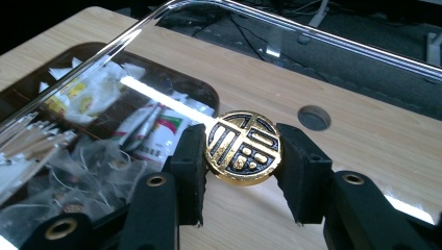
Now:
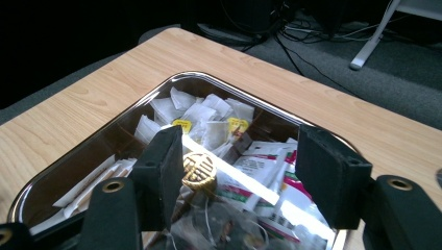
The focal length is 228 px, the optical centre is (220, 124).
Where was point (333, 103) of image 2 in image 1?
[229, 63]
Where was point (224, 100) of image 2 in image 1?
[120, 65]
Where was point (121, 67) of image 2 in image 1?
[37, 46]
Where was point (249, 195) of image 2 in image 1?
[123, 134]
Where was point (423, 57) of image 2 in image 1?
[364, 27]
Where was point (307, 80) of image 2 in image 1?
[210, 46]
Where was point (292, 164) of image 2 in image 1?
[169, 109]
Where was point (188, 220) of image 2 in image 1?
[68, 155]
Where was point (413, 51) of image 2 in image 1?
[356, 22]
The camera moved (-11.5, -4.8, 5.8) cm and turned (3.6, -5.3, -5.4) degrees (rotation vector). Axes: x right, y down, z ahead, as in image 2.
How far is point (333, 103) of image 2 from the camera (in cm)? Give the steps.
Match in image 1: (229, 63)
Lens distortion: small
Without the rotation = (229, 63) rotated by (-3.6, 5.3, 5.4) degrees = (255, 80)
Shift in x = 255 - 333 = -78 px
Pixels from centre = 255 - 220 = 35 px
Depth = (focal length * move right - pixels from centre * move ahead) / shift = (228 * (-11.5) - 35 * 5.8) / (-78) = (-2622 - 203) / (-78) = -2825 / (-78) = 36.2 cm
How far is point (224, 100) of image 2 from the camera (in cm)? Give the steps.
Match in image 1: (120, 65)
Lens distortion: small
Without the rotation = (120, 65) rotated by (-3.6, 5.3, 5.4) degrees = (150, 74)
Shift in x = 150 - 224 = -74 px
Pixels from centre = 150 - 220 = -70 px
Depth = (focal length * move right - pixels from centre * move ahead) / shift = (228 * (-11.5) - (-70) * 5.8) / (-74) = (-2622 - (-406)) / (-74) = -2216 / (-74) = 29.9 cm
